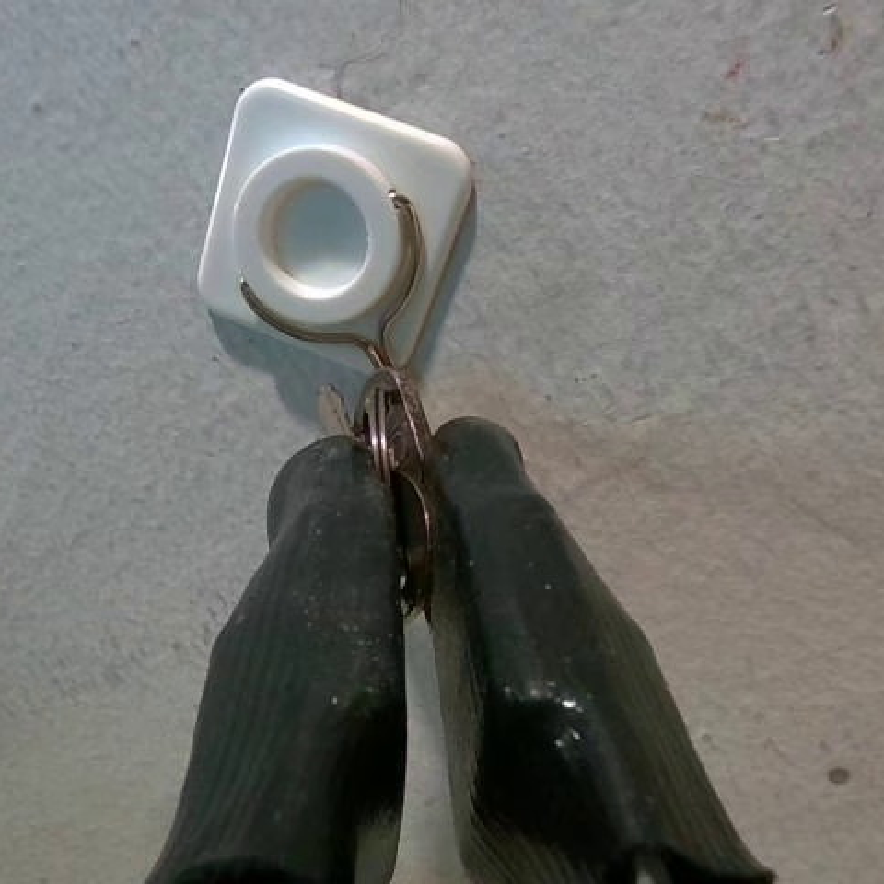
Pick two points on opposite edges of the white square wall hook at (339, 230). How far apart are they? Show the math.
Physical span: about 4.1 cm
Edge pixels: (218, 188), (444, 267)
Span in the image = sqrt((444 - 218)^2 + (267 - 188)^2) = 239 px
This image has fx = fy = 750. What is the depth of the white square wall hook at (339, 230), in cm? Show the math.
Distance from the camera = focal length * physical span / span in the image = 750 * 4.1 / 239 = 12.9 cm
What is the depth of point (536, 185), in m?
0.12
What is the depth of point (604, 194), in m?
0.11
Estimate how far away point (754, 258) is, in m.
0.11
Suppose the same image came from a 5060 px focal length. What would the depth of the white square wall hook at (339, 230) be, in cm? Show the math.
Distance from the camera = focal length * physical span / span in the image = 5060 * 4.1 / 239 = 86.8 cm
